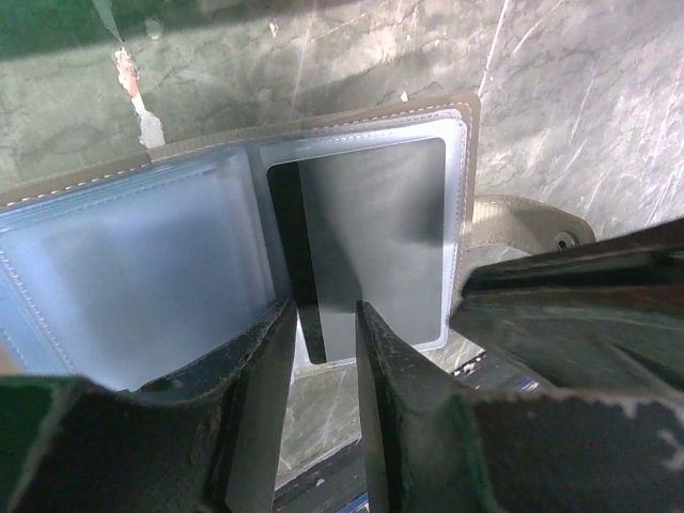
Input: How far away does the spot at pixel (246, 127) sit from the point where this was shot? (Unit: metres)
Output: roughly 0.121 metres
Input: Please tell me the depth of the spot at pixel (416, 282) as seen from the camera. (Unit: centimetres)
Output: roughly 15.7 centimetres
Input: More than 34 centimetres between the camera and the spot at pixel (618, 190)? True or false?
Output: false
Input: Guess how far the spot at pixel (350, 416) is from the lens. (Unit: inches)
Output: roughly 8.4 inches
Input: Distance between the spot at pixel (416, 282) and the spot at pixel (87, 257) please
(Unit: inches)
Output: roughly 4.2 inches
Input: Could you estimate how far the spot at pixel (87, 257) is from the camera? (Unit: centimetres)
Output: roughly 10.6 centimetres
